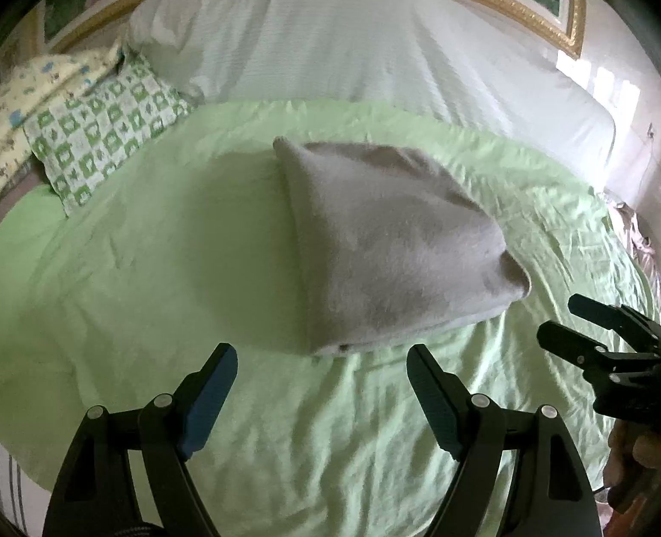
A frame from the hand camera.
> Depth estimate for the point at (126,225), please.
28.4 cm
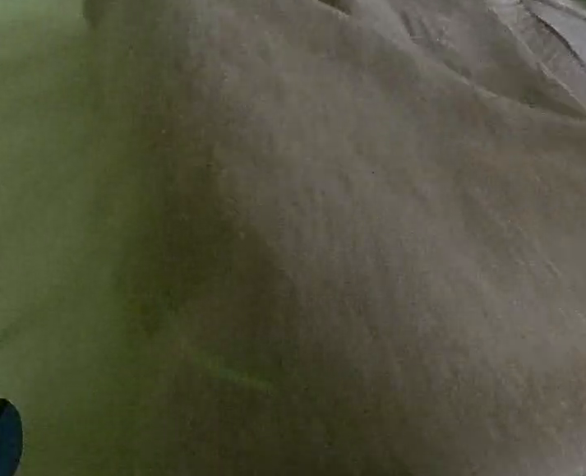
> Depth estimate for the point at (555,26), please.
24.3 cm
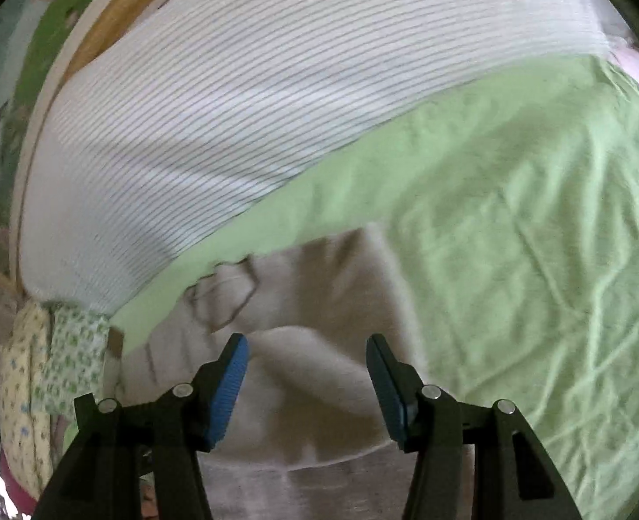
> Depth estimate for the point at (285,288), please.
31.0 cm
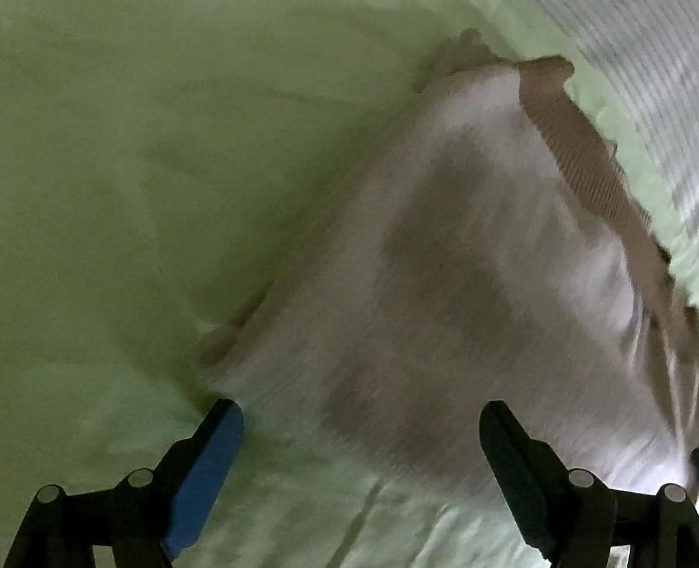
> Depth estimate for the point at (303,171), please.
15.6 cm
